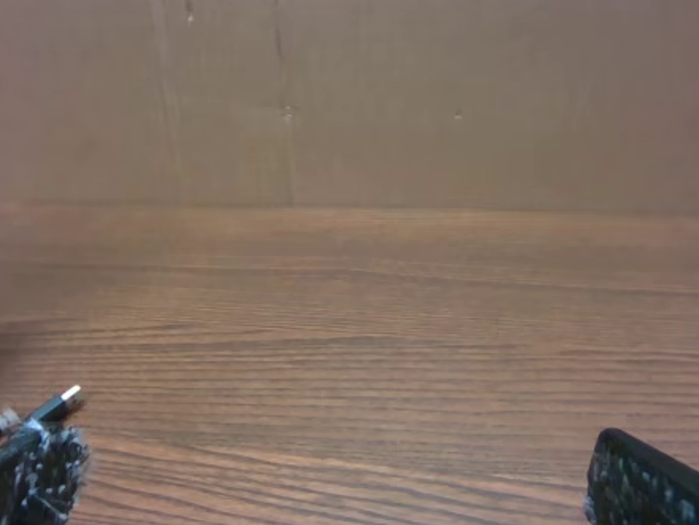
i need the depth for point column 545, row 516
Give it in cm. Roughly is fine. 26
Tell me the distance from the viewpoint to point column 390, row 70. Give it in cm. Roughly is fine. 55
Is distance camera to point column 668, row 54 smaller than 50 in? Yes
